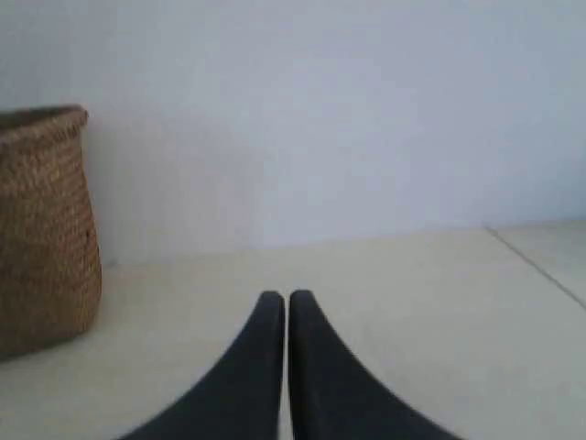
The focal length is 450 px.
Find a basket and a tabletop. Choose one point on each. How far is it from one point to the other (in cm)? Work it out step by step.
Basket: at (46, 230), depth: about 48.5 cm
Tabletop: at (540, 266), depth: about 62.5 cm
Gap across the image: about 60.5 cm
Depth gap = 62.5 - 48.5 = 14.0 cm
Distance = sqrt(gap across the image^2 + depth gap^2) = sqrt(60.5^2 + 14.0^2) = 62.1 cm
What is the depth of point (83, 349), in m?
0.522
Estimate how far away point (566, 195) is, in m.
0.726
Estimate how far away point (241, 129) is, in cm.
64.0
